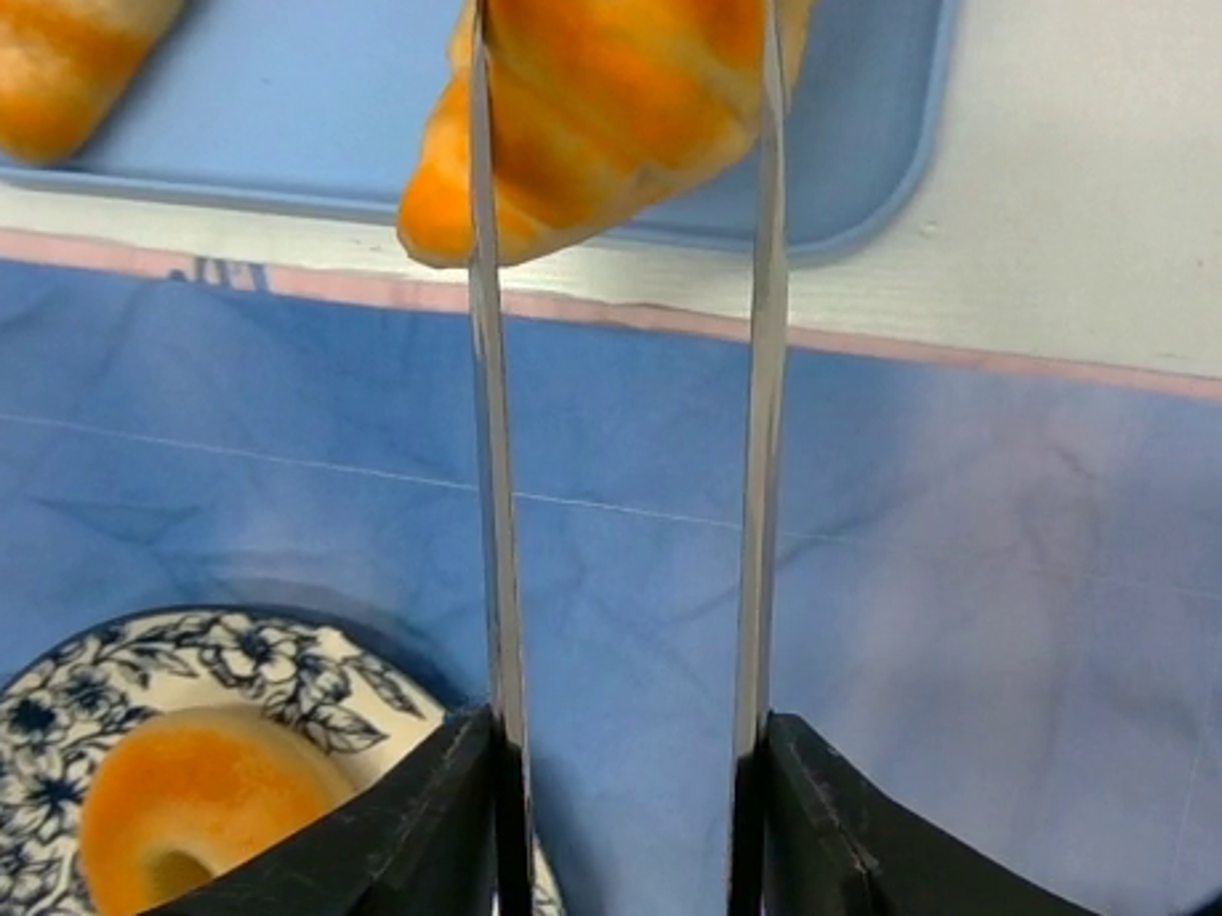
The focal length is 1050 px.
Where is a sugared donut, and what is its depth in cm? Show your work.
Location: (201, 789)
Edge pixels: (80, 854), (296, 737)
Size in the image = √((296 − 80)² + (854 − 737)²) = 246 px
Real size ≈ 7.1 cm
Distance from the camera = focal length × real size ÷ size in the image = 1050 × 7.1 ÷ 246 = 30.3 cm
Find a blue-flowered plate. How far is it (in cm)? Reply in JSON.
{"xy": [6, 816], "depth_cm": 32.9}
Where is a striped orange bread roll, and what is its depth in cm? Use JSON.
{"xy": [46, 30], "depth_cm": 27.9}
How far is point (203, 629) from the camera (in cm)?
30.2
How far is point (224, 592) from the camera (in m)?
0.317
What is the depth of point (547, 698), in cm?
30.0
